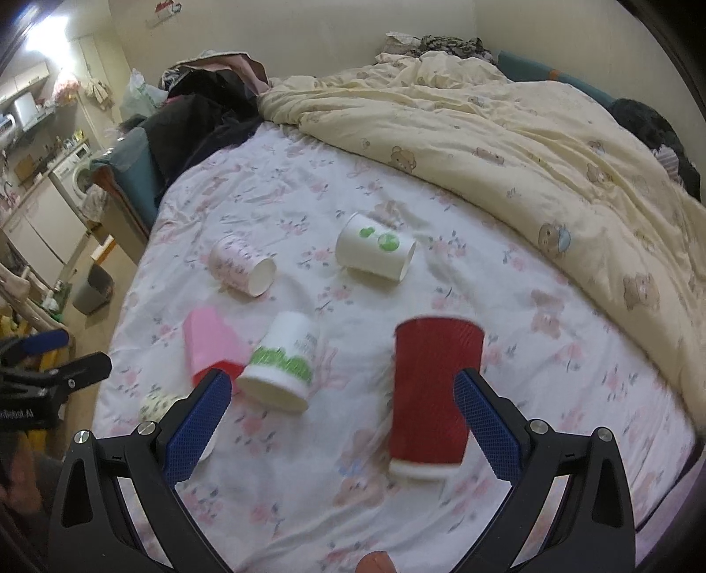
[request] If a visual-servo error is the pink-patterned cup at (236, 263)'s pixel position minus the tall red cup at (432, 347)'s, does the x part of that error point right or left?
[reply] left
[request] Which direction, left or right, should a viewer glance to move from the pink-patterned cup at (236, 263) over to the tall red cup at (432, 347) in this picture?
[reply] right
